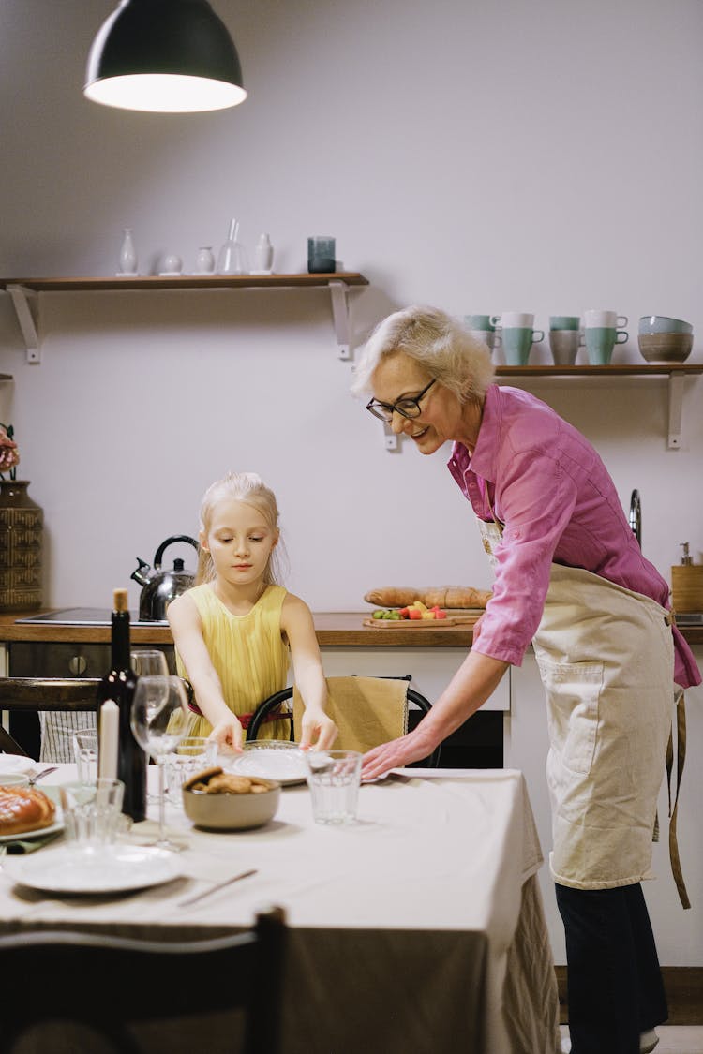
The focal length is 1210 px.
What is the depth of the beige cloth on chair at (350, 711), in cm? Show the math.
Opposite edges: (293, 714), (408, 714)
Physical span ≈ 21.3 cm
Apparent span = 408 - 293 = 115 px
Depth = focal length * physical span / apparent span = 1210 * 21.3 / 115 = 224.1 cm
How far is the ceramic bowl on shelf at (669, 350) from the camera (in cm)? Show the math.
Opposite edges: (638, 348), (692, 348)
Physical span ≈ 14.5 cm
Apparent span = 692 - 638 = 54 px
Depth = focal length * physical span / apparent span = 1210 * 14.5 / 54 = 324.9 cm
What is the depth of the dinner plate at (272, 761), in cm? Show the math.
Opposite edges: (227, 766), (307, 770)
Physical span ≈ 12.2 cm
Apparent span = sqrt((307 - 227)^2 + (770 - 766)^2) = 80 px
Depth = focal length * physical span / apparent span = 1210 * 12.2 / 80 = 184.5 cm
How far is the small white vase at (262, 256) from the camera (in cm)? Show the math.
Opposite edges: (266, 233), (261, 274)
Physical span ≈ 11.4 cm
Apparent span = sqrt((266 - 261)^2 + (274 - 233)^2) = 41 px
Depth = focal length * physical span / apparent span = 1210 * 11.4 / 41 = 336.4 cm
